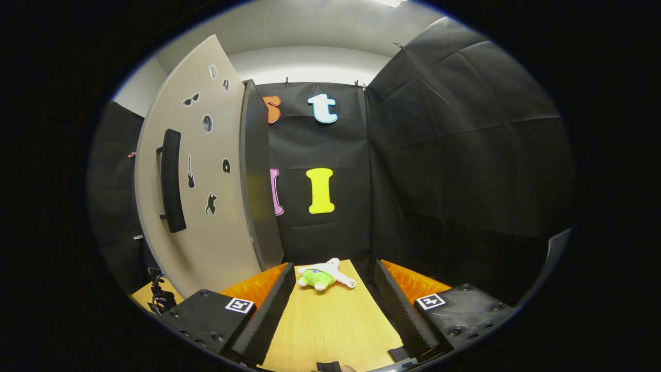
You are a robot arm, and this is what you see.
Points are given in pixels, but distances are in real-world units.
**What's the straight distance from pixel column 238, row 105 over to pixel column 313, row 225? No need to be exact. Reply in plain English.**
It comes to 83 centimetres.

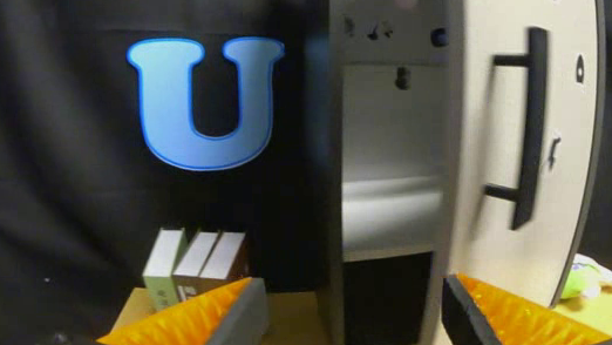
**What's the straight distance from pixel column 338, row 142 over to pixel column 324, row 126? No need to be exact. Reply in plain English.**
It comes to 4 centimetres.

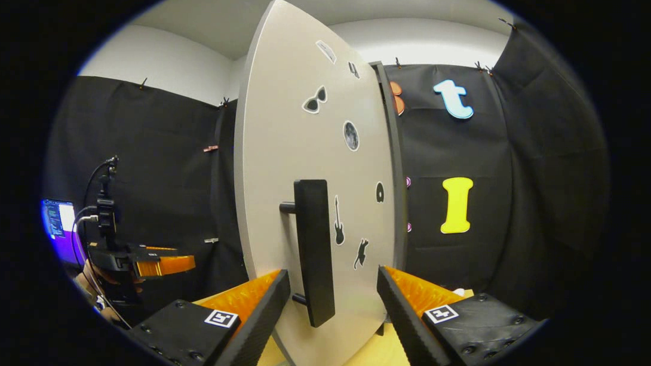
**What's the straight distance from pixel column 228, row 243 over to pixel column 180, row 163? No need to be exact. Reply in plain English.**
It comes to 65 centimetres.

